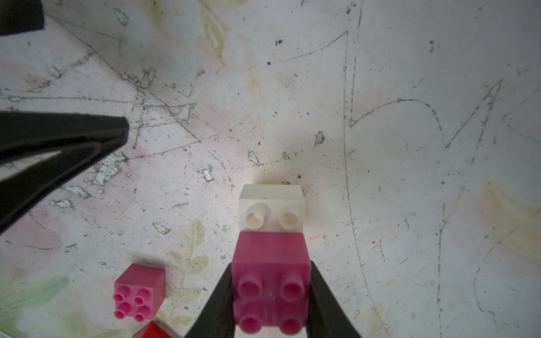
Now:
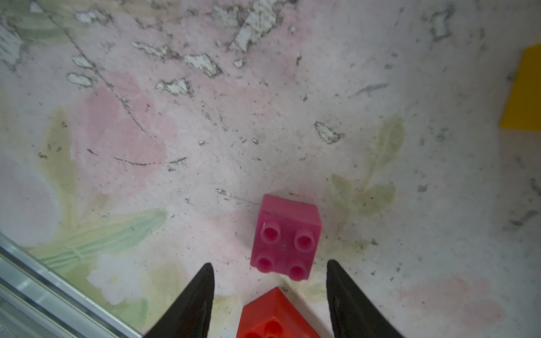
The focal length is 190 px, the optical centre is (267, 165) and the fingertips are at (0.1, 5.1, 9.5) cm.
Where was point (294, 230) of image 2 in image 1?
[134, 293]
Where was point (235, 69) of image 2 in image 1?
[99, 194]
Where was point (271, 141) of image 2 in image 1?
[129, 233]
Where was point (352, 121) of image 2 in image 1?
[174, 222]
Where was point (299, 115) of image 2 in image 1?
[142, 219]
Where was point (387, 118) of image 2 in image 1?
[193, 220]
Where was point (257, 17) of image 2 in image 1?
[106, 168]
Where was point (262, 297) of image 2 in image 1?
[142, 328]
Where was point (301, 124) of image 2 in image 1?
[144, 223]
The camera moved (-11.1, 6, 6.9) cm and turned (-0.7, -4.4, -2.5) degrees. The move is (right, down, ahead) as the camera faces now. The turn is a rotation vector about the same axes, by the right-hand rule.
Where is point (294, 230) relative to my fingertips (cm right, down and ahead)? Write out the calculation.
In image 1: (134, 293)
Lens distortion: small
With the camera's turn undone = (134, 293) rotated by (0.7, 4.4, 2.5) degrees = (151, 278)
Parallax in x = 151 - 294 = -143 px
Pixels from centre = 151 - 267 = -116 px
Depth = (focal length · move right - pixels from centre · move ahead) / parallax = (190 · (-11.1) - (-116) · 6.9) / (-143) = (-2109 - (-800.4)) / (-143) = -1308.6 / (-143) = 9.2 cm
Right of the camera ≈ 1.3 cm
Down from the camera ≈ 2.9 cm
Offset = (right, down, depth) - fingertips = (1.3, 2.9, 9.2) - (0.1, 5.1, 9.5) = (1.2, -2.2, -0.3) cm
Between the fingers? no
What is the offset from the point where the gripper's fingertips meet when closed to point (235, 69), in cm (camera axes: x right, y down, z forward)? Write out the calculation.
In image 1: (99, 194)
Lens distortion: small
With the camera's turn undone = (99, 194) rotated by (0.7, 4.4, 2.5) degrees = (123, 183)
Parallax in y = 183 - 69 = 114 px
Pixels from centre = 183 - 165 = 18 px
Depth = (focal length · move down - pixels from centre · move ahead) / parallax = (190 · 6 - 18 · 6.9) / 114 = (1140 - 124.2) / 114 = 1015.8 / 114 = 8.9 cm
Right of the camera ≈ -1.5 cm
Down from the camera ≈ -4.2 cm
Offset = (right, down, depth) - fingertips = (-1.5, -4.2, 8.9) - (0.1, 5.1, 9.5) = (-1.6, -9.3, -0.6) cm
Between the fingers? no
